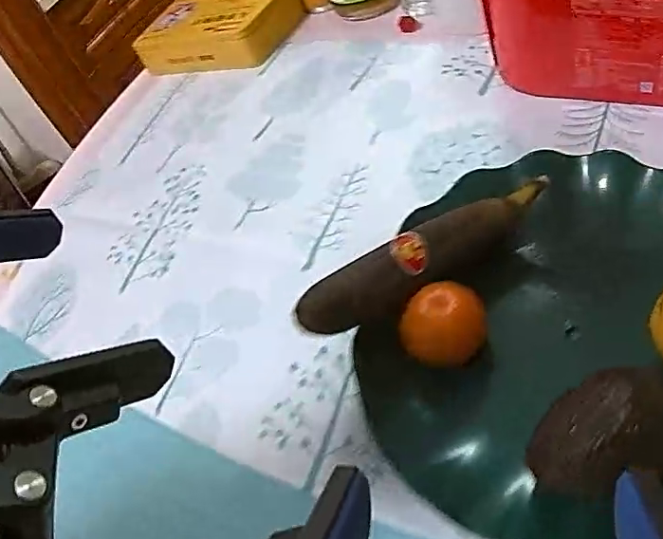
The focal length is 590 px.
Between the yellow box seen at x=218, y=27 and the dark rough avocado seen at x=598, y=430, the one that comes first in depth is the dark rough avocado.
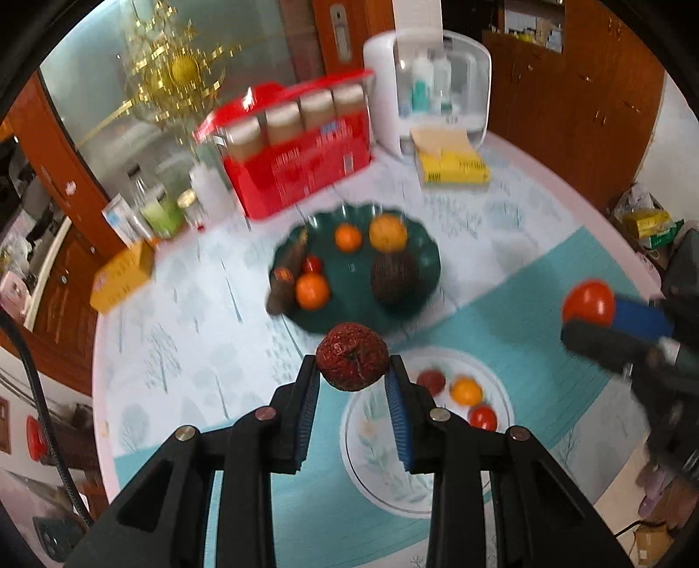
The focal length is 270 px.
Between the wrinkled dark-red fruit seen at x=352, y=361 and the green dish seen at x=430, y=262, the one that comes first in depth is the wrinkled dark-red fruit.
